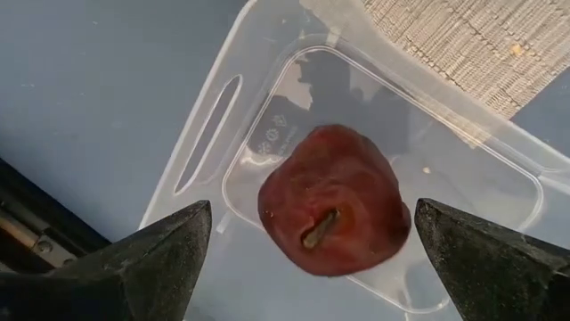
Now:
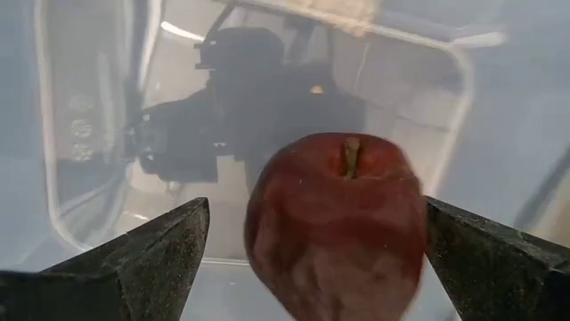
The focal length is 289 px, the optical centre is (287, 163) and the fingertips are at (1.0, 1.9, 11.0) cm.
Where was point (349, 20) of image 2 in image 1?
[469, 135]
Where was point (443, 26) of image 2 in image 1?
[536, 164]
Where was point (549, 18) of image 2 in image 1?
out of view
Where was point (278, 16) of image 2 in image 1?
[424, 115]
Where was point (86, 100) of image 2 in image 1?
[283, 120]
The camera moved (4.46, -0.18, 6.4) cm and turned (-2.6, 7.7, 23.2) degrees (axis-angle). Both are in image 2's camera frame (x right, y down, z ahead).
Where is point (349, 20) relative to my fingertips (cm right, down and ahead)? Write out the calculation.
Match in image 1: (469, 135)
Lens distortion: small
Corrected for the turn = (469, 135) rotated by (2.6, -7.7, -23.2) degrees = (395, 66)
Shift in x = 395 − 349 = 46 px
Pixels from centre = 395 − 287 = 108 px
Depth = (focal length × move right − pixels from centre × move ahead) ÷ shift = (289 × 4.46 − 108 × 6.4) ÷ 46 = (1288.94 − 691.2) ÷ 46 = 597.74 ÷ 46 = 13.0 cm
Right of the camera = (x − centre x) × depth ÷ focal length = (349 − 287) × 13.0 ÷ 289 = 2.8 cm
Down from the camera = (y − centre y) × depth ÷ focal length = (20 − 163) × 13.0 ÷ 289 = -6.4 cm
From the fingertips = (right, down, depth) − fingertips = (2.8, -6.4, 13.0) − (1.0, 1.9, 11.0) = (1.8, -8.3, 2.0) cm
If I closed now, would that point be between the fingertips? no
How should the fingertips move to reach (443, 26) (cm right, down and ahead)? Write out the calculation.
Match in image 1: (536, 164)
Lens distortion: small
Corrected for the turn = (536, 164) rotated by (2.6, -7.7, -23.2) degrees = (458, 69)
Shift in y = 69 − 26 = 43 px
Pixels from centre = 69 − 163 = -94 px
Depth = (focal length × move down − pixels from centre × move ahead) ÷ shift = (289 × (-0.18) − (-94) × 6.4) ÷ 43 = (-52.02 − (-601.6)) ÷ 43 = 549.58 ÷ 43 = 12.8 cm
Right of the camera = (x − centre x) × depth ÷ focal length = (443 − 287) × 12.8 ÷ 289 = 6.9 cm
Down from the camera = (y − centre y) × depth ÷ focal length = (26 − 163) × 12.8 ÷ 289 = -6.1 cm
From the fingertips = (right, down, depth) − fingertips = (6.9, -6.1, 12.8) − (1.0, 1.9, 11.0) = (5.9, -8.0, 1.8) cm
If I closed now, would that point be between the fingertips? no
